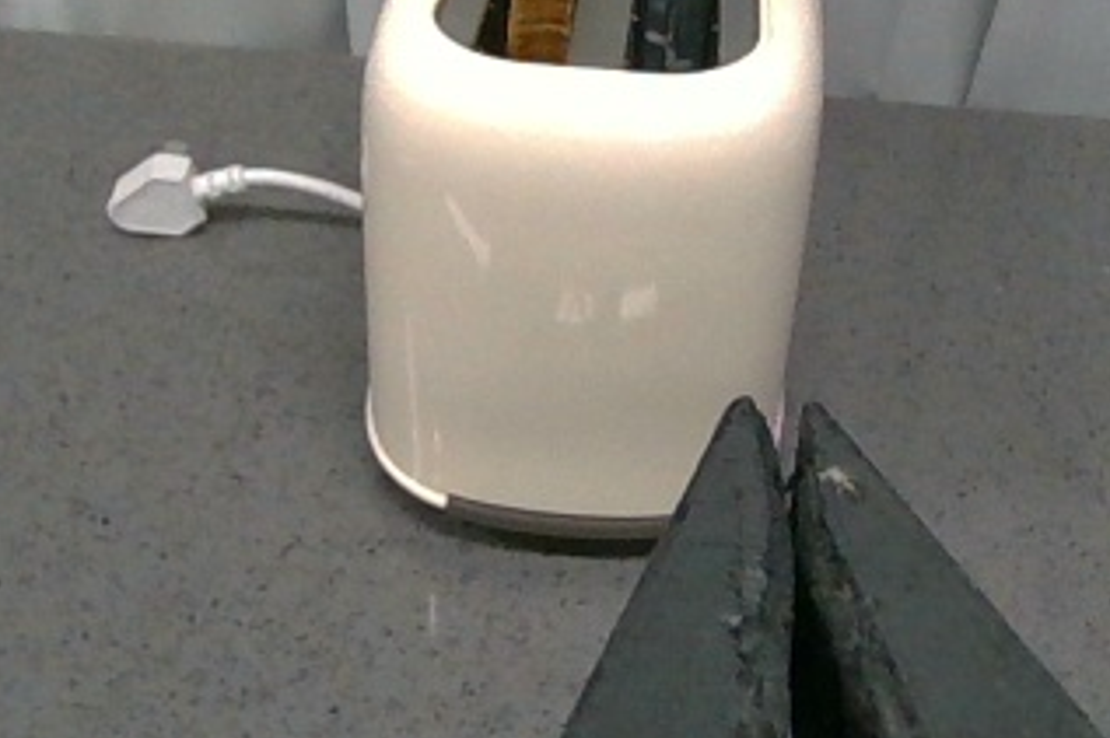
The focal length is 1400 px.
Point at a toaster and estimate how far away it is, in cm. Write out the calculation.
Location: (586, 222)
Edge pixels: (363, 164), (811, 181)
Span in the image = √((811 − 363)² + (181 − 164)²) = 448 px
Physical span ≈ 12.1 cm
Depth = focal length × physical span ÷ span in the image = 1400 × 12.1 ÷ 448 = 37.8 cm
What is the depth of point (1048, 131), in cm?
66.9
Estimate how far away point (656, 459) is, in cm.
40.7
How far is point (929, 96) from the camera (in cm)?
68.6
